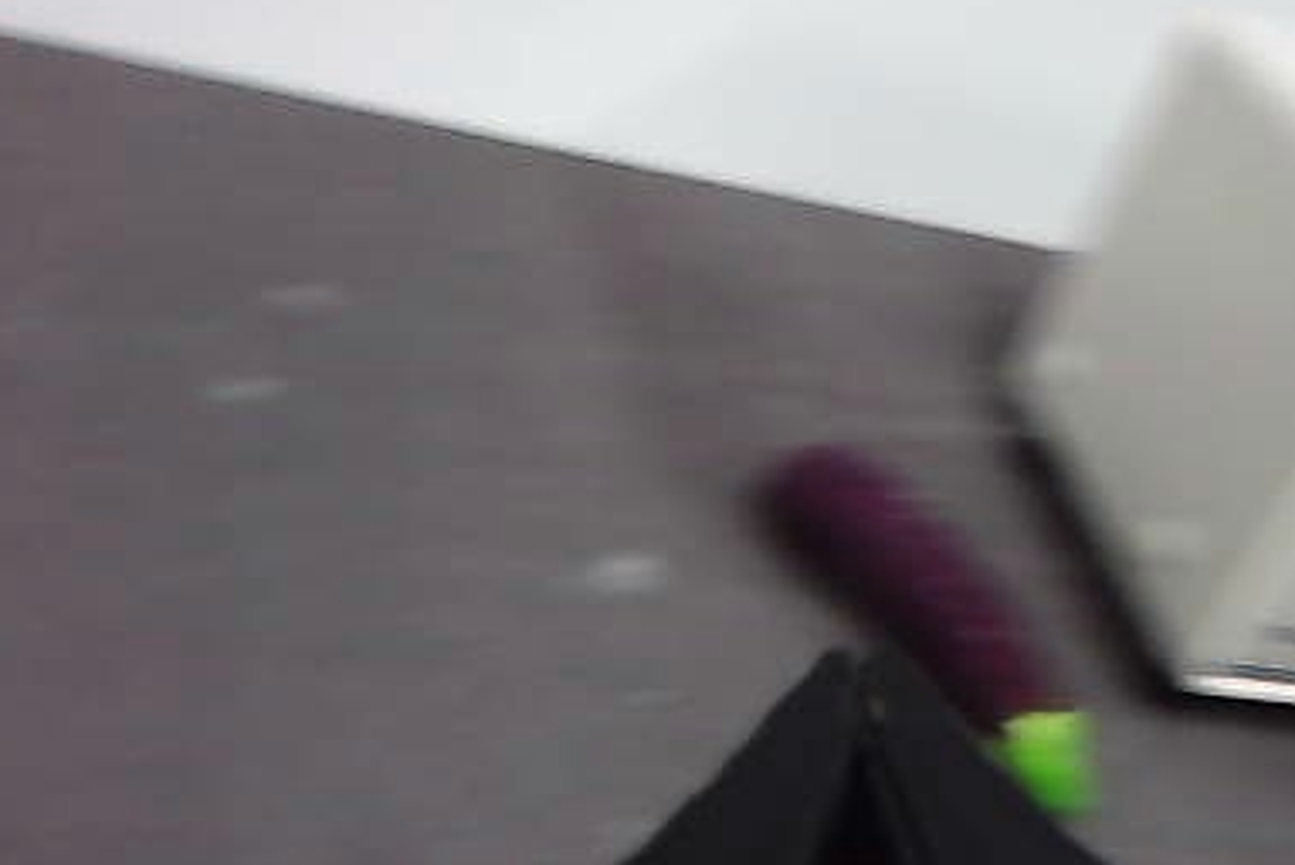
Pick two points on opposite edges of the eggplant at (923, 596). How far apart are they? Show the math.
Real span ≈ 15.2 cm
Edge pixels: (782, 458), (1095, 763)
Apparent span = √((1095 - 782)² + (763 - 458)²) = 437 px
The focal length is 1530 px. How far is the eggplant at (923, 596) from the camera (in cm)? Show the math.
Depth = focal length · real span / apparent span = 1530 · 15.2 / 437 = 53.2 cm
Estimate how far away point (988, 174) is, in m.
0.874
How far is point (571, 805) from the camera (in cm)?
41.9
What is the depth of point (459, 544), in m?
0.496
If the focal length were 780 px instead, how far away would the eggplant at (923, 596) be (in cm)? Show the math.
Depth = focal length · real span / apparent span = 780 · 15.2 / 437 = 27.1 cm
